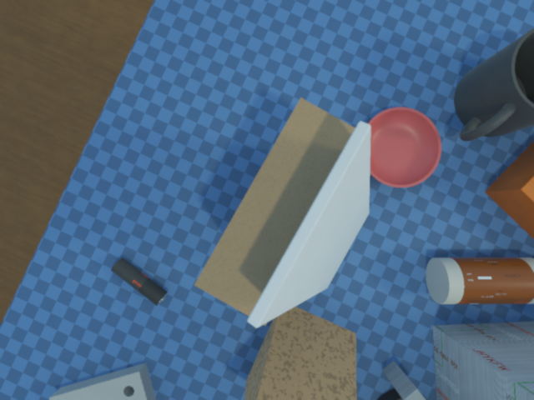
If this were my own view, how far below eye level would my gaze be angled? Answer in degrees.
89

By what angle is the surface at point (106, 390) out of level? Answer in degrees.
0

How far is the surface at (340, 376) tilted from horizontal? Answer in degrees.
56

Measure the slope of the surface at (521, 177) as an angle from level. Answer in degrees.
90

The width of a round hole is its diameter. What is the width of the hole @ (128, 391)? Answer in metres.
0.012

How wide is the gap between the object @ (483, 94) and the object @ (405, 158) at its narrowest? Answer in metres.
0.018

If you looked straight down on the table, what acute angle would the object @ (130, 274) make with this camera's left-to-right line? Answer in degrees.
37

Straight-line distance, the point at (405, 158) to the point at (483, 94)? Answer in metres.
0.096

